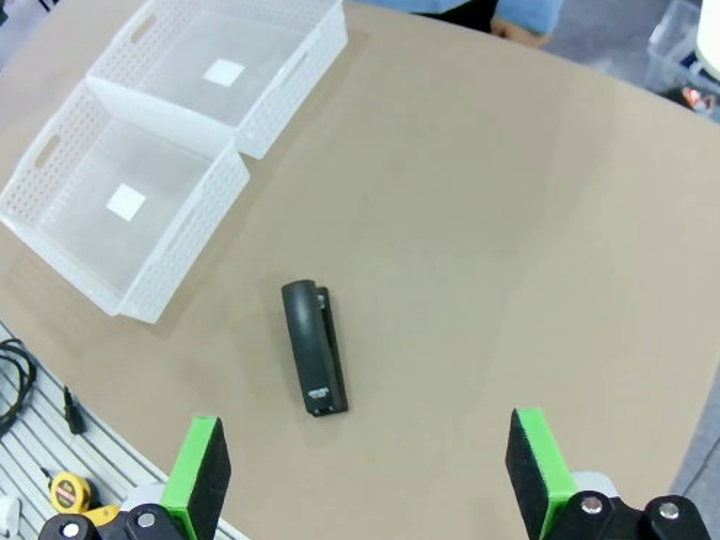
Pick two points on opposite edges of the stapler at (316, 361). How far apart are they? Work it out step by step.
Actual size ≈ 11.8 cm
Opposite edges: (303, 279), (325, 416)
Size in the image = √((325 − 303)² + (416 − 279)²) = 139 px
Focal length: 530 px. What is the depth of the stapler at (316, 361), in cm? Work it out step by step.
Distance from the camera = focal length × actual size / size in the image = 530 × 11.8 / 139 = 45.0 cm
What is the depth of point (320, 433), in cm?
45.6
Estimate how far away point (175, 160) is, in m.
0.600
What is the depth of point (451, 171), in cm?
52.0
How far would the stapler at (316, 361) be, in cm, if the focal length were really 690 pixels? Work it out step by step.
Distance from the camera = focal length × actual size / size in the image = 690 × 11.8 / 139 = 58.6 cm
